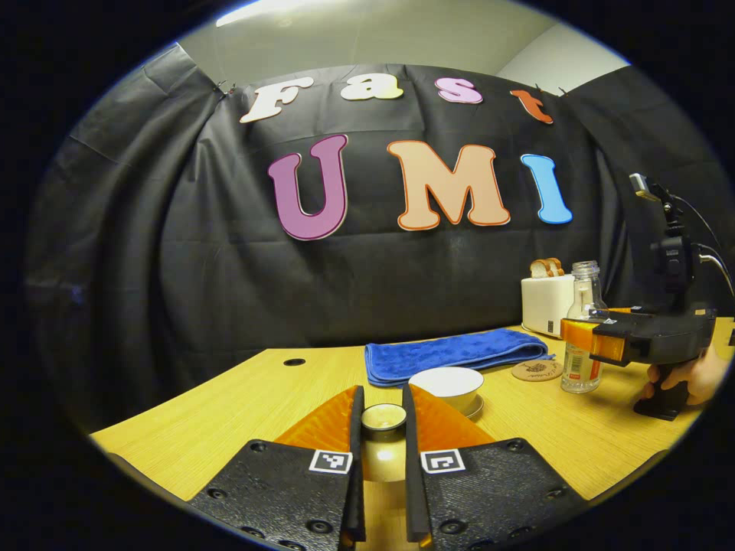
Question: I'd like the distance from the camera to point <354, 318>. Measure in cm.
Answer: Approx. 65.7 centimeters

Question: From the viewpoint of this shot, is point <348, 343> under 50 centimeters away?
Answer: No

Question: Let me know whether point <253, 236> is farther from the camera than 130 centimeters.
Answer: No

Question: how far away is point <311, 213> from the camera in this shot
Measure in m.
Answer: Approx. 0.644 meters

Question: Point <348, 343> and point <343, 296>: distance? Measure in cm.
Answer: Approx. 15.2 centimeters

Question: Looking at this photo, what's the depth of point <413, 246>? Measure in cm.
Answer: Approx. 63.6 centimeters

